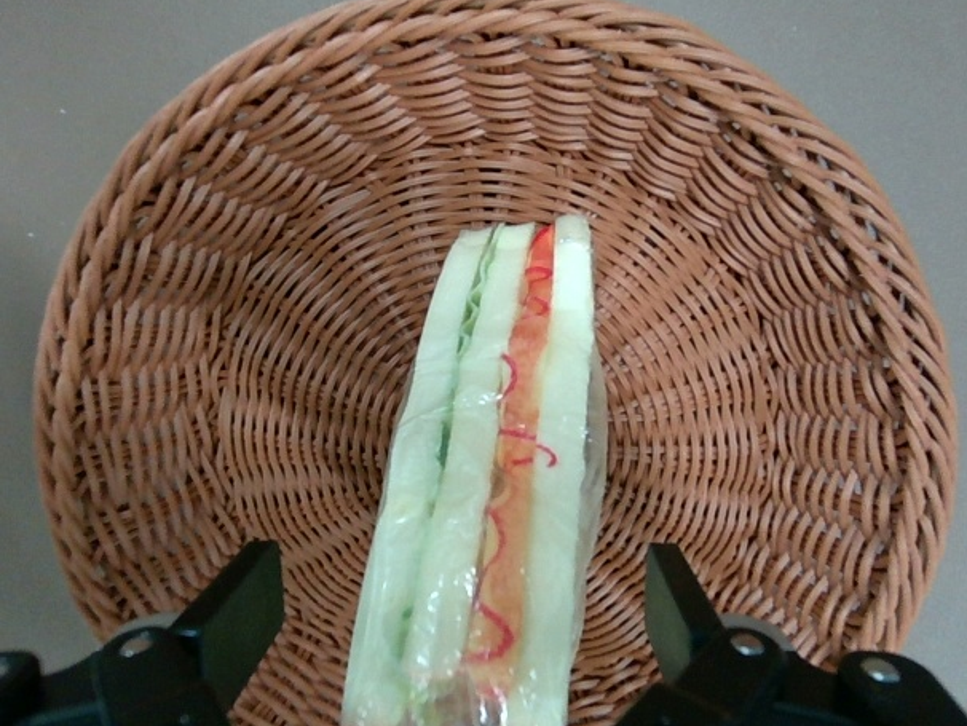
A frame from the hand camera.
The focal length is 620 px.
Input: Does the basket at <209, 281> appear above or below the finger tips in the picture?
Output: above
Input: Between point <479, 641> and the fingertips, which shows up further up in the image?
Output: the fingertips
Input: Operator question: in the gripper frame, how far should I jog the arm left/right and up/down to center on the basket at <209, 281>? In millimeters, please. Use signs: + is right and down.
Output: -98, -67
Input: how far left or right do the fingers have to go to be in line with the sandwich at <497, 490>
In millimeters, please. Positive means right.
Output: 8
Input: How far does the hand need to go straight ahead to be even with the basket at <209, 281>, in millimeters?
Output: 72
